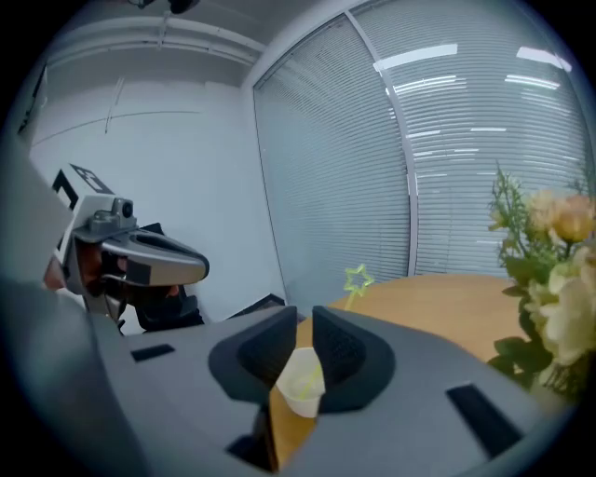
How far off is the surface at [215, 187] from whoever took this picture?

about 111.0cm

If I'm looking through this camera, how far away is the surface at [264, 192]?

about 123.4cm

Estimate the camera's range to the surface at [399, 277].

about 65.5cm

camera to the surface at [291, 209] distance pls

about 107.4cm

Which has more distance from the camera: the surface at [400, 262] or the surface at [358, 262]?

the surface at [358, 262]

